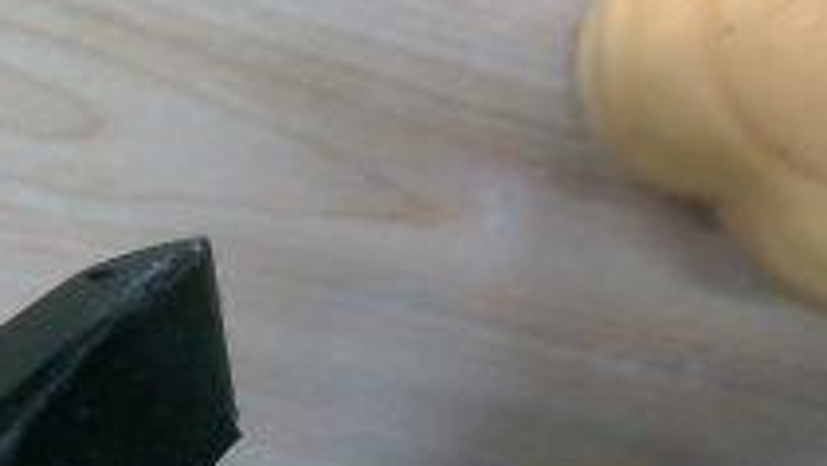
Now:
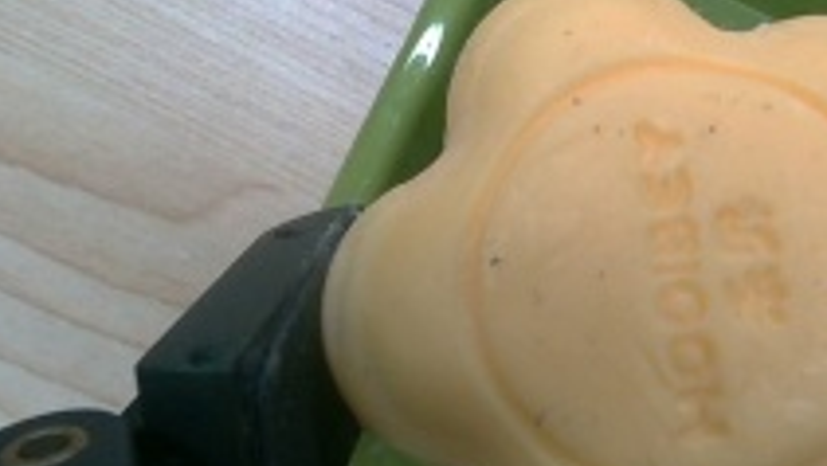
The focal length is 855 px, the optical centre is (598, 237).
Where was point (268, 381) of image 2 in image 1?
on the gripper
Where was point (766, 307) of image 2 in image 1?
moved
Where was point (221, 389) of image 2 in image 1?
on the gripper
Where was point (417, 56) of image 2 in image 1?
moved
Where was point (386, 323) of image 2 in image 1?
moved
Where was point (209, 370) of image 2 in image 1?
on the gripper
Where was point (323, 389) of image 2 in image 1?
on the gripper
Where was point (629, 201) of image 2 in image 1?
moved
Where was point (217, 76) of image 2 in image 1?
out of view
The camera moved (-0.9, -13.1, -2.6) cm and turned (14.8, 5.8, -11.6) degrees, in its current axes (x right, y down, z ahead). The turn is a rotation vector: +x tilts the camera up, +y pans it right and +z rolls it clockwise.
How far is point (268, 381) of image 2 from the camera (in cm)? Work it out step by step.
Same point in image 1: it moves with the camera, so can't triangulate
Estimated depth ≈ 6.9 cm
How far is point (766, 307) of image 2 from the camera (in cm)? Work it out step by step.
Same point in image 1: it moved, so can't triangulate
Estimated depth ≈ 6.5 cm
